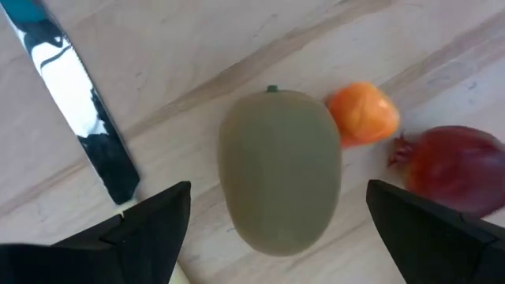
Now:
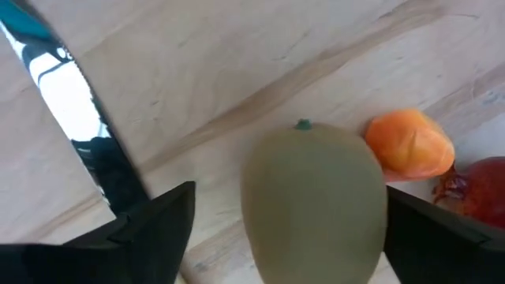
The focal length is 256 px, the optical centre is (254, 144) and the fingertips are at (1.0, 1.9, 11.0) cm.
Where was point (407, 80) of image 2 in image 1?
[362, 60]
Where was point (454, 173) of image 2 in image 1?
[403, 140]
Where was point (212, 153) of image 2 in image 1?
[192, 121]
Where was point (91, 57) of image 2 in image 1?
[80, 30]
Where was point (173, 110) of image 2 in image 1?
[156, 81]
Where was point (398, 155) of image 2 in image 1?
[352, 121]
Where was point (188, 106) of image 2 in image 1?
[169, 78]
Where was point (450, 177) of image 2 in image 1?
[399, 144]
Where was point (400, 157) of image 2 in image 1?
[354, 122]
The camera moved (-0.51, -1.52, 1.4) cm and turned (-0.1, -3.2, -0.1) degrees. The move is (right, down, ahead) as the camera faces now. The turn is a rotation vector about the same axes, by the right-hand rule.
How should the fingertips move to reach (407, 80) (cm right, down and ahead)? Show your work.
In image 1: (362, 60)
Lens distortion: small
Corrected for the turn = (362, 60) rotated by (0.1, 3.2, 0.1) degrees = (379, 58)
Parallax in x = 379 − 407 = -28 px
Pixels from centre = 379 − 254 = 125 px
Depth = (focal length × move right − pixels from centre × move ahead) ÷ parallax = (256 × (-0.51) − 125 × 1.4) ÷ (-28) = (-130.56 − 175) ÷ (-28) = -305.56 ÷ (-28) = 10.9 cm
Right of the camera = (x − centre x) × depth ÷ focal length = (407 − 254) × 10.9 ÷ 256 = 6.5 cm
Down from the camera = (y − centre y) × depth ÷ focal length = (80 − 144) × 10.9 ÷ 256 = -2.7 cm
From the fingertips = (right, down, depth) − fingertips = (6.5, -2.7, 10.9) − (1.0, 1.9, 11.0) = (5.5, -4.6, -0.1) cm
Is that point where the fingertips would close? no
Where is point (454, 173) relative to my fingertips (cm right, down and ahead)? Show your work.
In image 1: (403, 140)
Lens distortion: small
Corrected for the turn = (403, 140) rotated by (0.1, 3.2, 0.1) degrees = (423, 140)
Parallax in y = 140 − 173 = -33 px
Pixels from centre = 140 − 144 = -4 px
Depth = (focal length × move down − pixels from centre × move ahead) ÷ parallax = (256 × (-1.52) − (-4) × 1.4) ÷ (-33) = (-389.12 − (-5.6)) ÷ (-33) = -383.52 ÷ (-33) = 11.6 cm
Right of the camera = (x − centre x) × depth ÷ focal length = (454 − 254) × 11.6 ÷ 256 = 9.1 cm
Down from the camera = (y − centre y) × depth ÷ focal length = (173 − 144) × 11.6 ÷ 256 = 1.3 cm
From the fingertips = (right, down, depth) − fingertips = (9.1, 1.3, 11.6) − (1.0, 1.9, 11.0) = (8.1, -0.6, 0.6) cm
Is that point where the fingertips would close? no
